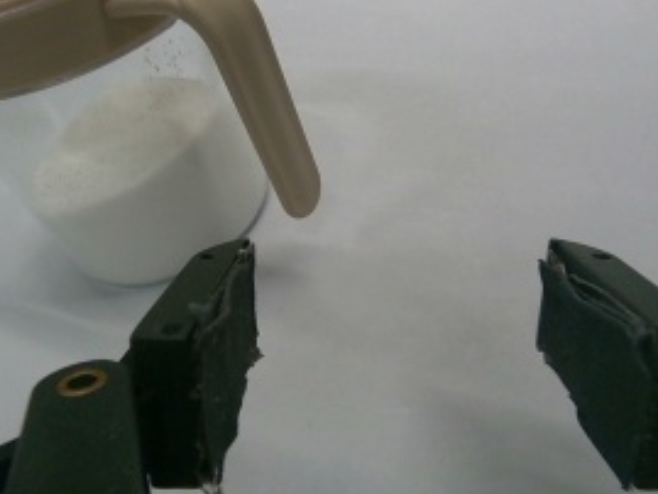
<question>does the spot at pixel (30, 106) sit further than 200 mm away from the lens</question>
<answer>no</answer>
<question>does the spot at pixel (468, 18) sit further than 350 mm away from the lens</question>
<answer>no</answer>
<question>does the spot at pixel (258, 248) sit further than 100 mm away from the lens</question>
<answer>yes</answer>
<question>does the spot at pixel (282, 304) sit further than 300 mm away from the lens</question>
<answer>no</answer>
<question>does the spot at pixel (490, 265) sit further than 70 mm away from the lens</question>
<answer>yes</answer>
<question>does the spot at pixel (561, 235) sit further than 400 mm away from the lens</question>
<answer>no</answer>
